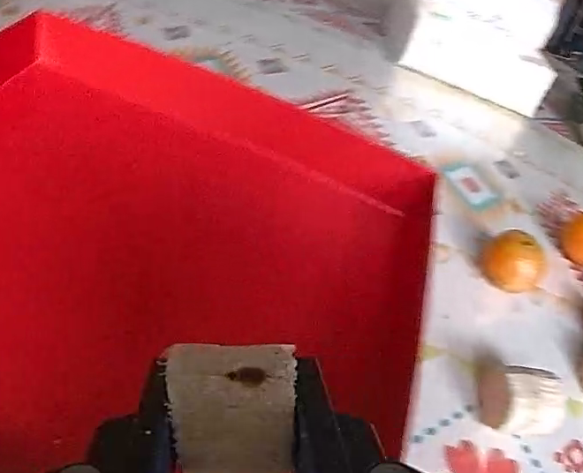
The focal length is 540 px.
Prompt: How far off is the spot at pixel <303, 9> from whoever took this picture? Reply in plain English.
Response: The depth at the spot at pixel <303, 9> is 459 millimetres.

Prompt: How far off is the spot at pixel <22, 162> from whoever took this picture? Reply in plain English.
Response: The depth at the spot at pixel <22, 162> is 220 millimetres.

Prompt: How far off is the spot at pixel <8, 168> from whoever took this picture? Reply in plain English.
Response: The depth at the spot at pixel <8, 168> is 214 millimetres.

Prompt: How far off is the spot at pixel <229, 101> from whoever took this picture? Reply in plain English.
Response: The depth at the spot at pixel <229, 101> is 264 millimetres.

